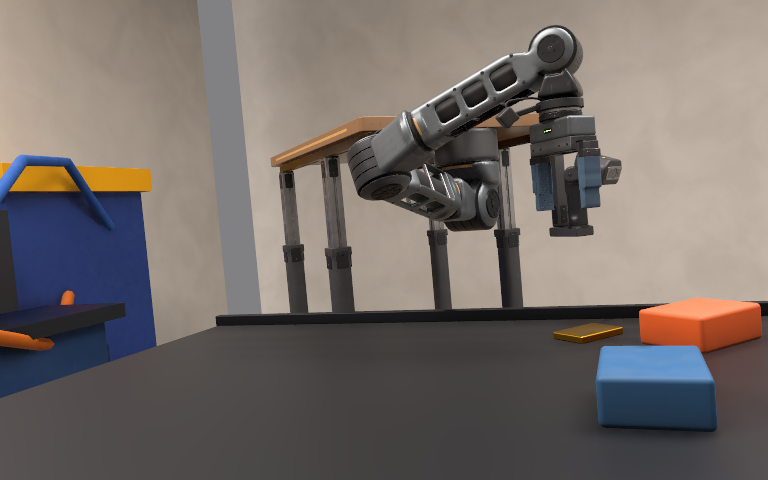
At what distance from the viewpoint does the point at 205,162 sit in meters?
4.558

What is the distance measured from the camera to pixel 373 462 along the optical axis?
1.828 feet

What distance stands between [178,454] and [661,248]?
3934mm

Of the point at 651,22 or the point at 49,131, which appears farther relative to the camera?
the point at 651,22

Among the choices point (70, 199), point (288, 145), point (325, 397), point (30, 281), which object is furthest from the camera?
point (288, 145)

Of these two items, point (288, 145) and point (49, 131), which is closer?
point (49, 131)

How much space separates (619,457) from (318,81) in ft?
14.881

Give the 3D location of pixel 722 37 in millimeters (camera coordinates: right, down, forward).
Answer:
(2045, -1223, 3814)

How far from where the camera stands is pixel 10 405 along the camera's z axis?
2.828 ft

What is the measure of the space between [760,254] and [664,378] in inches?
151.22

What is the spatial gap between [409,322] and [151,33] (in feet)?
11.853

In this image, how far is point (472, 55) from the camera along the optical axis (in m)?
4.358

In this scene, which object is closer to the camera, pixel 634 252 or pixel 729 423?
pixel 729 423

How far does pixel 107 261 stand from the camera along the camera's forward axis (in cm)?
263.2

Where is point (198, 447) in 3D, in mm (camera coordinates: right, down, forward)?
(-186, 208, 634)

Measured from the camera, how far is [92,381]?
3.157 feet

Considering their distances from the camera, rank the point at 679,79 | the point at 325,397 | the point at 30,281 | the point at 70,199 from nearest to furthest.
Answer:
the point at 325,397 < the point at 30,281 < the point at 70,199 < the point at 679,79

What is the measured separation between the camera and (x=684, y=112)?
391.7 centimetres

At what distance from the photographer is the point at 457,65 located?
440.1cm

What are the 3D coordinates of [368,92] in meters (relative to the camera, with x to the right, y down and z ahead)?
(-0.114, -1.086, 4.650)

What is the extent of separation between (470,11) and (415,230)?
1.567 m

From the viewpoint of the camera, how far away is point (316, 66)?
4.784 m

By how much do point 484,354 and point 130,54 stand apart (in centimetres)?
370.8
